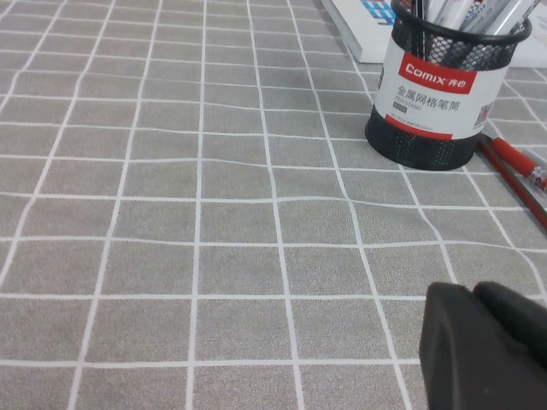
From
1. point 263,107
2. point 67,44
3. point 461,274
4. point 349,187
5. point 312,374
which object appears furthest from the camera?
point 67,44

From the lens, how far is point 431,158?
1.195 feet

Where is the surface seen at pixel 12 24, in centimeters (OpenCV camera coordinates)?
(-26.6, -18.8, 53.0)

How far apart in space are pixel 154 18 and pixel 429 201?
37.2 centimetres

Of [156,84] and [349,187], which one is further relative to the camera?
[156,84]

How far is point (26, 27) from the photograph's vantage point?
52.6 cm

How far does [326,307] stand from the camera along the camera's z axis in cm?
26.7

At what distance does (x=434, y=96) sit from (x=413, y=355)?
0.169m

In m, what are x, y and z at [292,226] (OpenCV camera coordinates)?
(0.010, 0.010, 0.313)

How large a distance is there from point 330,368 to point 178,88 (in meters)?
0.290

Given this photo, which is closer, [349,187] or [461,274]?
[461,274]

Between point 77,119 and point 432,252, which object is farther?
point 77,119

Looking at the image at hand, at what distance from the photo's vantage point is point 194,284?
27.6 centimetres

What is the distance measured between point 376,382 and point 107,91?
323 millimetres

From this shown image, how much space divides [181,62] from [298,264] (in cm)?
27.1

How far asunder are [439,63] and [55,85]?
0.306 meters

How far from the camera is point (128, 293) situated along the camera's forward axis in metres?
0.270

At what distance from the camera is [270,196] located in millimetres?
336

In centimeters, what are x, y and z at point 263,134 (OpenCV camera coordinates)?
(-0.9, -5.8, 39.4)

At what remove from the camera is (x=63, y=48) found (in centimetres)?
49.1

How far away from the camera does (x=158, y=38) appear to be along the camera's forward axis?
517 mm

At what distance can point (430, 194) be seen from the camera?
0.344m

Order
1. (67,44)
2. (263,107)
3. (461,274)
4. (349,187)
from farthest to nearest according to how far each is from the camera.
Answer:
(67,44)
(263,107)
(349,187)
(461,274)
